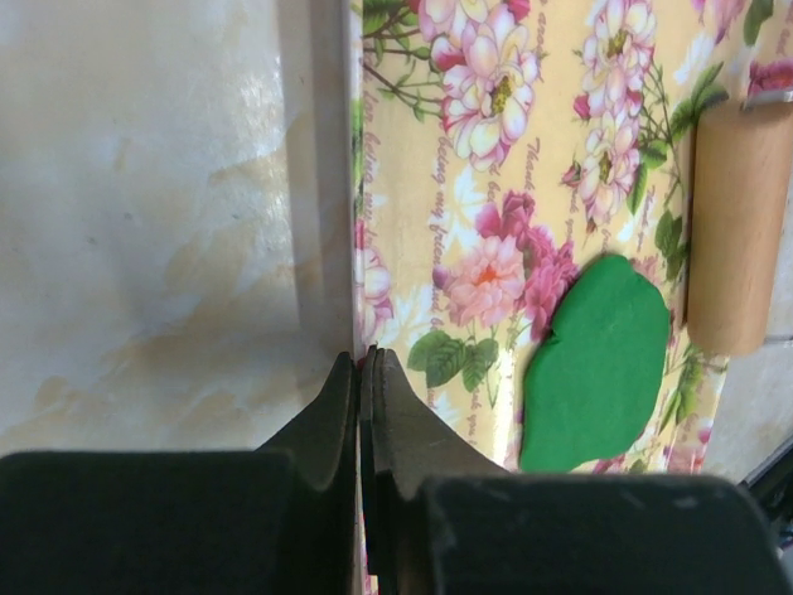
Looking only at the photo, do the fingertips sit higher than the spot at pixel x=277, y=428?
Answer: Yes.
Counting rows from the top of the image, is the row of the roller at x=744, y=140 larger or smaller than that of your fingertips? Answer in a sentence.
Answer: The row number is smaller for the roller at x=744, y=140.
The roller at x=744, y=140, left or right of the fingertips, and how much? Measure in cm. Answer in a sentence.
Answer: Lining my fingers up with the roller at x=744, y=140 takes a sideways move of 13.6 cm right.
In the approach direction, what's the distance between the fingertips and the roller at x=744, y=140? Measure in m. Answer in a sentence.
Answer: Along the gripper's pointing direction, the roller at x=744, y=140 lies ahead of the fingertips by 0.087 m.
